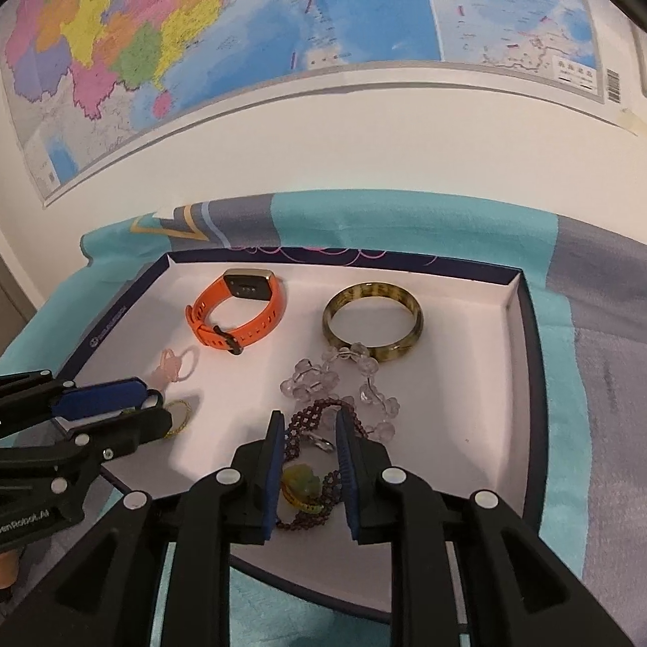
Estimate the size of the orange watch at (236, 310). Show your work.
Real span ≈ 6.6 cm
Endpoints: (201, 342), (276, 276)
Span in pixels = √((276 − 201)² + (342 − 276)²) = 100 px
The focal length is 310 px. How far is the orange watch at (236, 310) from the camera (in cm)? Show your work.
Depth = focal length × real span / span in pixels = 310 × 6.6 / 100 = 20.5 cm
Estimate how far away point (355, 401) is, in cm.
14.6
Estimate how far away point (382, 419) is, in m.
0.14
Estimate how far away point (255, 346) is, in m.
0.19
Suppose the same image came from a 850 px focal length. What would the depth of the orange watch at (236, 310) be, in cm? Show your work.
Depth = focal length × real span / span in pixels = 850 × 6.6 / 100 = 56.1 cm
